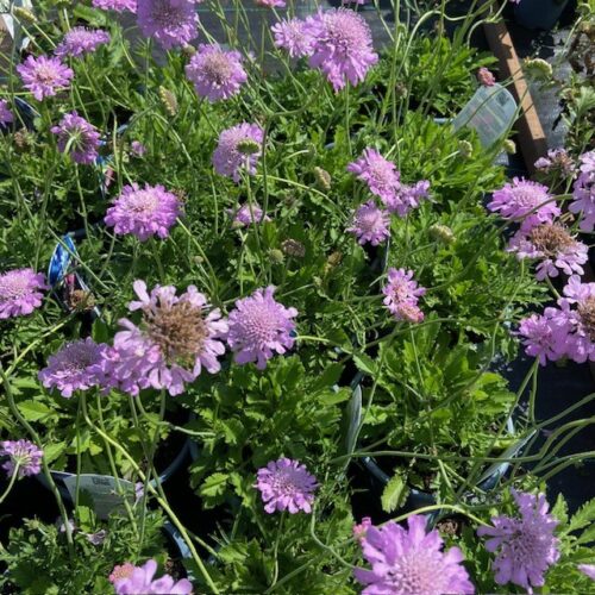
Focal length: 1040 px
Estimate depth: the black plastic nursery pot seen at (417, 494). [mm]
989 mm

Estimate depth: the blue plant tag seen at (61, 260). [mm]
969 mm

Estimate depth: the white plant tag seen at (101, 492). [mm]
888 mm

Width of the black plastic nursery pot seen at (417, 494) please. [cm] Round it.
15 cm

